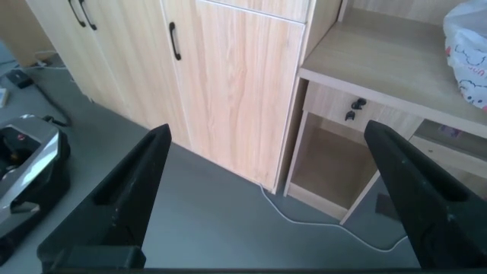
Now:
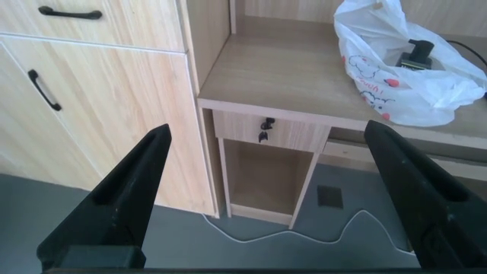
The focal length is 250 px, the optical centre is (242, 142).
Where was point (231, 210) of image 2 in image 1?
[288, 189]
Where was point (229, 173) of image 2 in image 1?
[299, 151]
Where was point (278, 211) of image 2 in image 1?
[334, 202]
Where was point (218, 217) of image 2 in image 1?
[274, 193]
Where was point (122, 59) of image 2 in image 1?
[248, 22]
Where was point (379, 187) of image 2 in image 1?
hidden
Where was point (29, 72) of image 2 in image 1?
[170, 24]
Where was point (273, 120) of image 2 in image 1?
[364, 102]
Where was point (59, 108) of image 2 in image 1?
[179, 58]
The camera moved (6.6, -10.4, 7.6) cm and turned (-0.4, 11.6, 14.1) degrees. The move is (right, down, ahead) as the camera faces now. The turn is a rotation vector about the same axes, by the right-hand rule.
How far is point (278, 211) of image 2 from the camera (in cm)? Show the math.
In image 1: (334, 202)
Lens distortion: small
Without the rotation = (334, 202) rotated by (0.4, -11.6, -14.1) degrees = (291, 180)
Disparity in y = 180 - 211 = -31 px
Pixels from centre = 180 - 142 = 38 px
Depth = (focal length * move down - pixels from centre * move ahead) / disparity = (250 * (-10.4) - 38 * 7.6) / (-31) = (-2600 - 288.8) / (-31) = -2888.8 / (-31) = 93.2 cm
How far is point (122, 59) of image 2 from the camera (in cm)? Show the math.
In image 1: (248, 22)
Lens distortion: small
Without the rotation = (248, 22) rotated by (0.4, -11.6, -14.1) degrees = (166, 25)
Disparity in x = 166 - 122 = 44 px
Pixels from centre = 166 - 242 = -76 px
Depth = (focal length * move right - pixels from centre * move ahead) / disparity = (250 * 6.6 - (-76) * 7.6) / 44 = (1650 - (-577.6)) / 44 = 2227.6 / 44 = 50.6 cm
